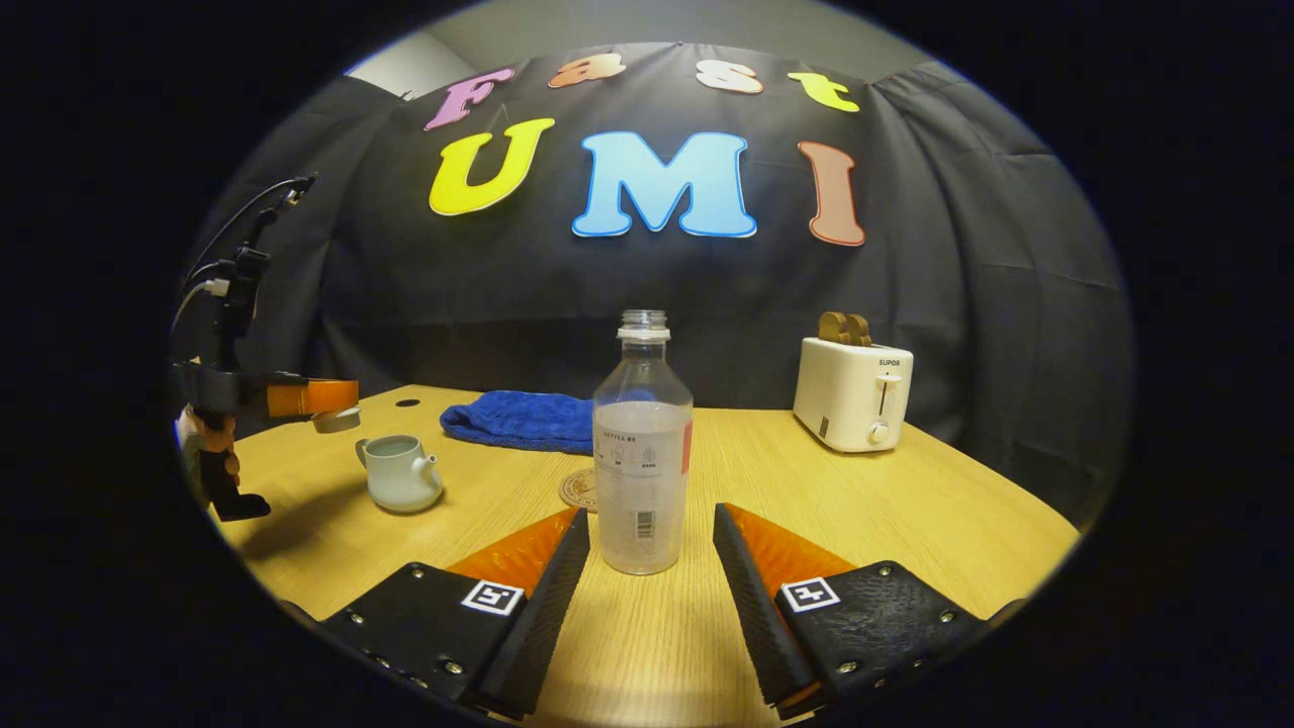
Quick one: is the bottle under 4cm wide? Reply YES or NO.
NO
Tell me the distance from the viewpoint to the white toaster. (Unit: cm)
The white toaster lies at roughly 35.2cm from the camera.
the coaster seen at column 577, row 491 vs the bottle, which is further away
Out of the coaster seen at column 577, row 491 and the bottle, the one further from the camera is the coaster.
